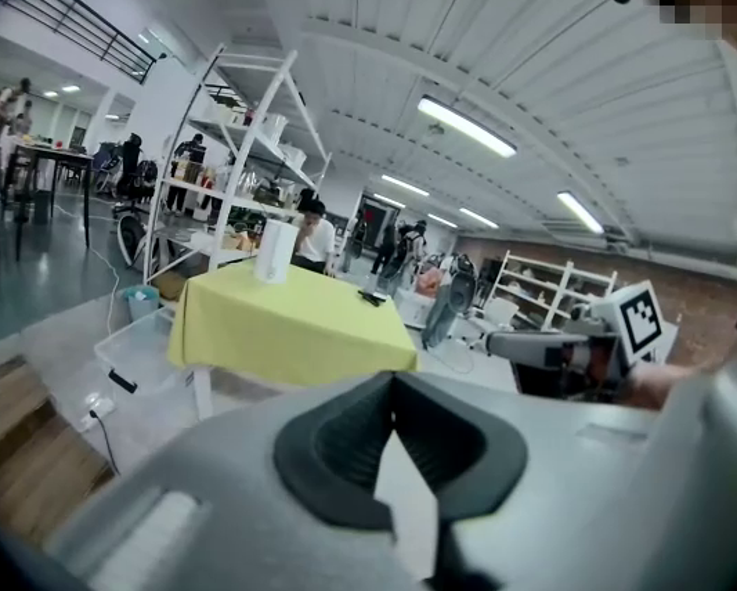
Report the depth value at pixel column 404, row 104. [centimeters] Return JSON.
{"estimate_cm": 205.7}

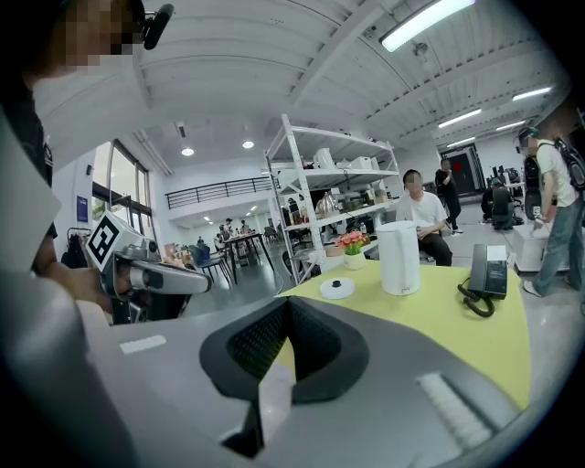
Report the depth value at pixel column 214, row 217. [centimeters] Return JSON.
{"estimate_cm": 619.3}

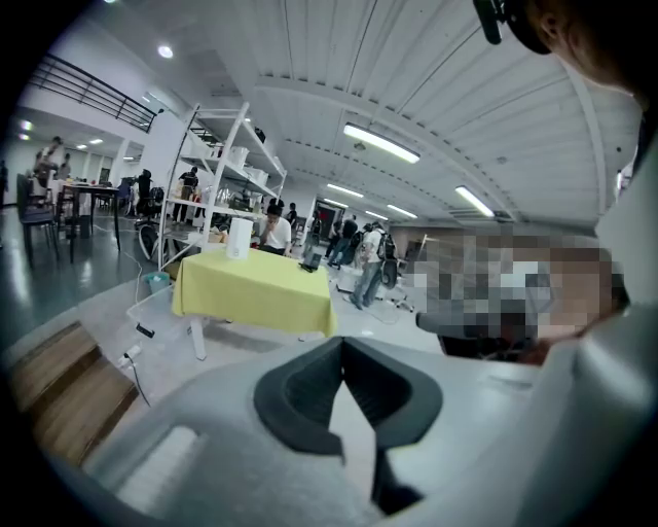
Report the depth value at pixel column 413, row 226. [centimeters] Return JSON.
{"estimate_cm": 557.9}

